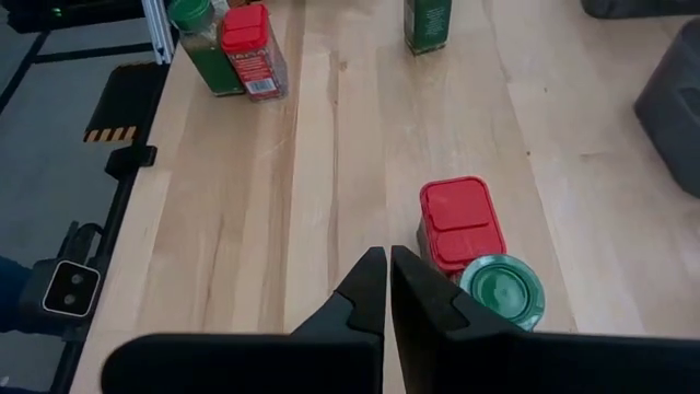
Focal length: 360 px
Input: Could you estimate how far the green-lidded jar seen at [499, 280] is from the gripper's fingertips in each direction? Please give signed x, y, z in inches, where the axes are x right, y forward, z up.
Output: 2.8, 3.3, -1.0
